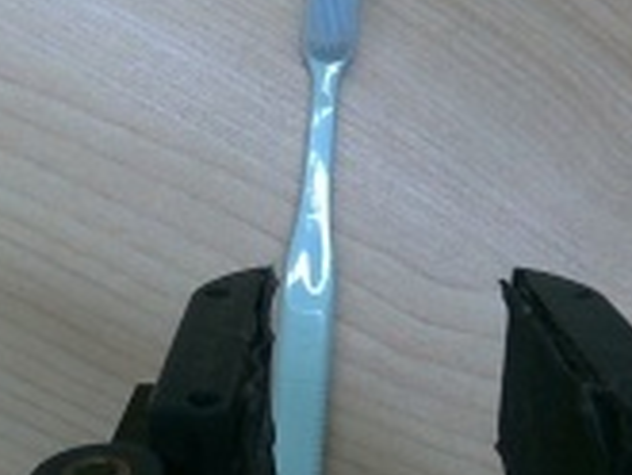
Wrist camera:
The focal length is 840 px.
Could you estimate how far the toothbrush at (308, 323) is from the camera? Roughly is fine.

19 centimetres

So how far away from us is the spot at (438, 293) in this picture? Roughly is fine.

20 centimetres

Camera-to-spot at (82, 227) range? Roughly is fine.

20 centimetres

How far would I have to move to get from the spot at (434, 90) to the toothbrush at (308, 323) in a straight line? Roughly is fine.

6 centimetres

Let me know the depth of the spot at (434, 90). Roughly is fine.

20 centimetres

How far from the camera would you say the spot at (243, 201) is? Roughly is fine.

20 centimetres

What's the z-distance of the spot at (503, 212) from the camera? Roughly is fine.

20 centimetres

